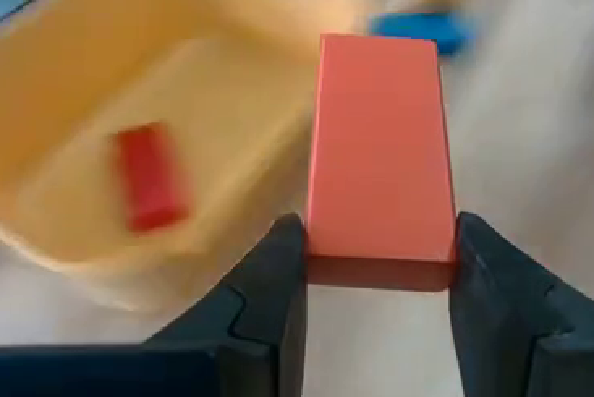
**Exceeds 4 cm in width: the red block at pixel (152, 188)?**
Nope.

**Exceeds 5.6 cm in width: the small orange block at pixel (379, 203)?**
Nope.

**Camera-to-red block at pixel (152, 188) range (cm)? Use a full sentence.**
Seen from the camera, the red block at pixel (152, 188) lies at a depth of 26.8 cm.

